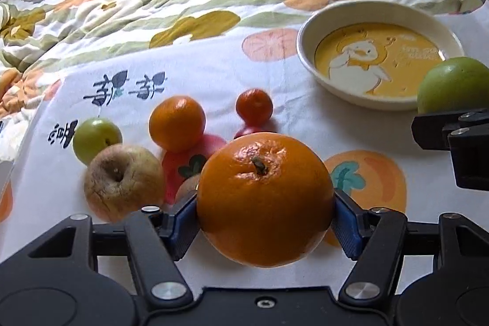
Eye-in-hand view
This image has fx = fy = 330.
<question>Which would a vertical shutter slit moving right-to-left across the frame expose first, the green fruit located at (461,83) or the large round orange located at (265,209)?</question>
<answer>the green fruit</answer>
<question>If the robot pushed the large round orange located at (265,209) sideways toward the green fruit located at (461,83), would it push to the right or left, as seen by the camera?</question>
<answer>right</answer>
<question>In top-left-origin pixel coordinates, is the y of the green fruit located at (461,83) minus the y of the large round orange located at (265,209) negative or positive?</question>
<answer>negative</answer>
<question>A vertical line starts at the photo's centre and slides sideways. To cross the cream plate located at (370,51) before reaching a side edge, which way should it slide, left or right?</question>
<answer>right</answer>
